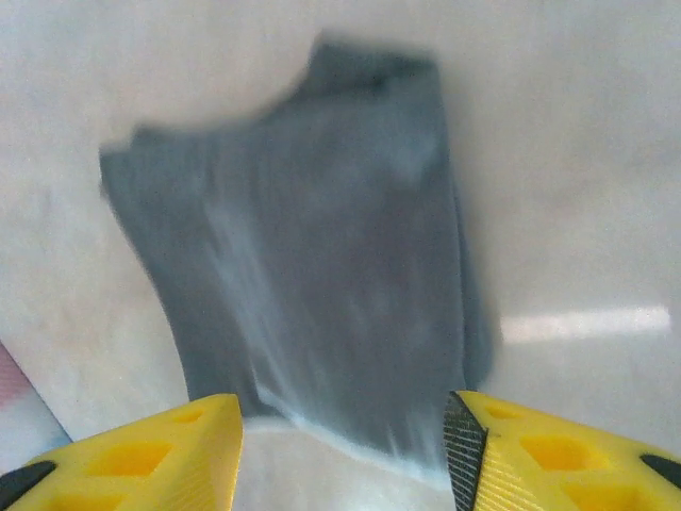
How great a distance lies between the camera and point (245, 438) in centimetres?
40.5

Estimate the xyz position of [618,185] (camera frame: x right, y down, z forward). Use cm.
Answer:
(12.0, -3.0, 17.6)

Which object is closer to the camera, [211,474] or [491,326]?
[211,474]

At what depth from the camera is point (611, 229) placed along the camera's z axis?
0.185 metres

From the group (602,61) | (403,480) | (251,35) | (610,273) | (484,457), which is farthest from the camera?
(403,480)

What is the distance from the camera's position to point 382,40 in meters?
0.191

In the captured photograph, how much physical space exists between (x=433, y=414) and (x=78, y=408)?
21.26 inches

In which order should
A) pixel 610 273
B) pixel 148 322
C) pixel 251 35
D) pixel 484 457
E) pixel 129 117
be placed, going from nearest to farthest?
1. pixel 484 457
2. pixel 610 273
3. pixel 251 35
4. pixel 129 117
5. pixel 148 322

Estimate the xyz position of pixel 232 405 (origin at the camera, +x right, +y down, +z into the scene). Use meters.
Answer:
(-0.021, 0.031, 0.086)

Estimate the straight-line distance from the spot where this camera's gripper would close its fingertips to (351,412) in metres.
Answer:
0.174

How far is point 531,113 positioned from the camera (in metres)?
0.178

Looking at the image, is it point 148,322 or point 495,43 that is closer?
point 495,43

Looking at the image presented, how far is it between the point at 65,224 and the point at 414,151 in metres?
0.335

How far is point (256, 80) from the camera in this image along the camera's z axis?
228mm

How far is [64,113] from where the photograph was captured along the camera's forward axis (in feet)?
1.017

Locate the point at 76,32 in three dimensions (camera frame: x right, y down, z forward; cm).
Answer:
(-16.9, -14.6, 26.9)

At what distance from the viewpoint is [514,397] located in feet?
0.810

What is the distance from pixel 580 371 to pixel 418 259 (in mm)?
106

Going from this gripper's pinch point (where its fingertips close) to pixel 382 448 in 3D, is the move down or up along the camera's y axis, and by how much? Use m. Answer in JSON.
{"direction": "down", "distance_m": 0.080}

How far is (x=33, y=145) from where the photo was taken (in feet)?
1.130

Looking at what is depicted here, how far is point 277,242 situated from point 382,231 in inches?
2.47

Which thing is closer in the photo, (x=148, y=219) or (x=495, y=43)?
(x=495, y=43)

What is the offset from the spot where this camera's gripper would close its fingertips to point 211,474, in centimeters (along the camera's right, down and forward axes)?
(-2.4, 0.4, -1.9)

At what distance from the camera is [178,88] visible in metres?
0.254

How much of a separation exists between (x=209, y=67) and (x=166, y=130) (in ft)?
0.190

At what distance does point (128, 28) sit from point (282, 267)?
17.3 centimetres

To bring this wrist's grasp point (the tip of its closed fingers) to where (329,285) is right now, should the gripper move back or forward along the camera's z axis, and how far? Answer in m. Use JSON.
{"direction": "forward", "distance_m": 0.143}
